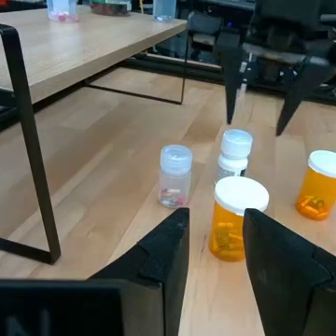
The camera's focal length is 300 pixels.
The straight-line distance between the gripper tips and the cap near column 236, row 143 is 0.219 m.
